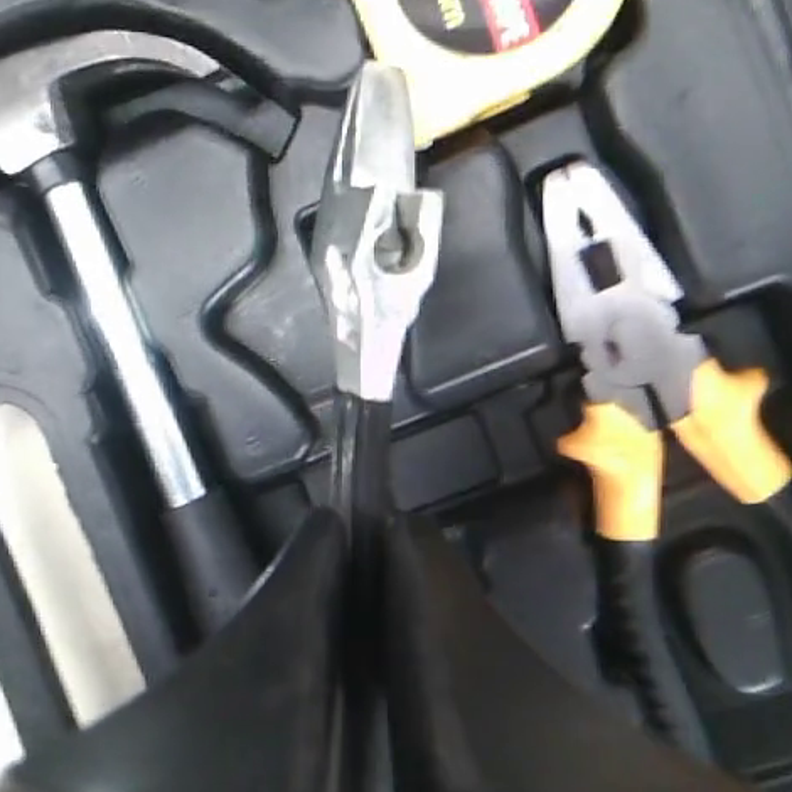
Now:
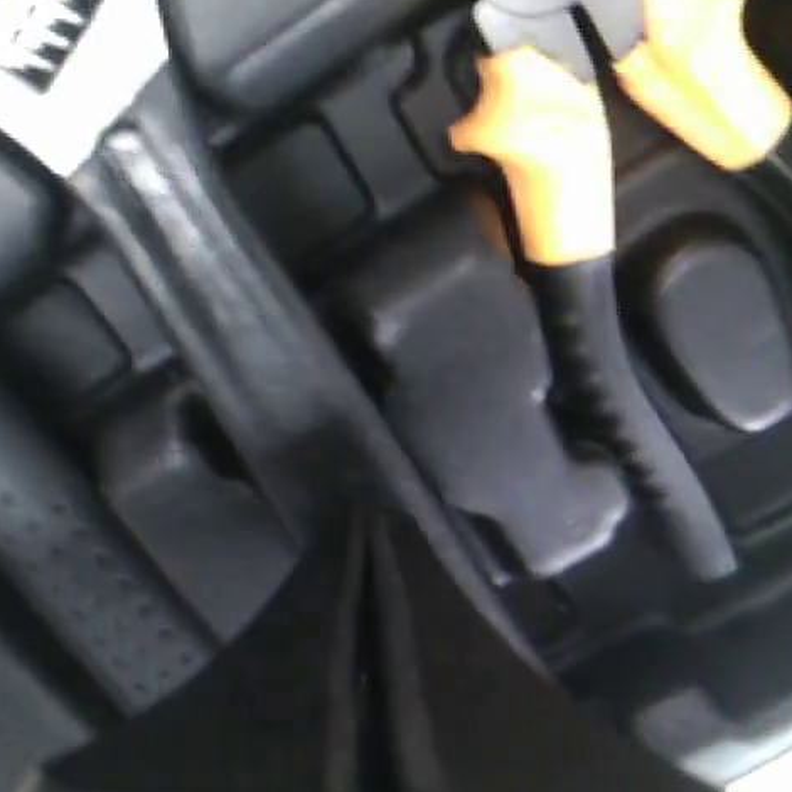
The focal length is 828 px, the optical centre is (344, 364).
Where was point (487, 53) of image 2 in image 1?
[587, 401]
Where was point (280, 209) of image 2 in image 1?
[440, 463]
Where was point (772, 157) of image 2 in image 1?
[770, 503]
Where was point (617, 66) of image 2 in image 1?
[672, 425]
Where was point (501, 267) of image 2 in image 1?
[575, 533]
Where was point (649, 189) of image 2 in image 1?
[693, 503]
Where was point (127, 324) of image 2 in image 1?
hidden
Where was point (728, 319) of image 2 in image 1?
[734, 606]
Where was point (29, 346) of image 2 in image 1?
[264, 514]
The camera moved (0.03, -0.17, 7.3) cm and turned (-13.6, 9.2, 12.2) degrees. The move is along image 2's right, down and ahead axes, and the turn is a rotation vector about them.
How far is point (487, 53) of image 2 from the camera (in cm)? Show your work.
In image 1: (587, 401)
Lens distortion: small
Without the rotation = (587, 401) rotated by (13.6, -9.2, -12.2) degrees = (434, 167)
Parallax in y = 167 - 53 = 114 px
Pixels from centre = 167 - 364 = -197 px
Depth = (focal length · move down - pixels from centre · move ahead) / parallax = (828 · (-0.17) - (-197) · 7.3) / 114 = (-140.76 - (-1438.1)) / 114 = 1297.34 / 114 = 11.4 cm
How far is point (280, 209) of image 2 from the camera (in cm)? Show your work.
In image 1: (440, 463)
Lens distortion: small
Without the rotation = (440, 463) rotated by (13.6, -9.2, -12.2) degrees = (305, 258)
Parallax in y = 258 - 209 = 49 px
Pixels from centre = 258 - 364 = -106 px
Depth = (focal length · move down - pixels from centre · move ahead) / parallax = (828 · (-0.17) - (-106) · 7.3) / 49 = (-140.76 - (-773.8)) / 49 = 633.04 / 49 = 12.9 cm
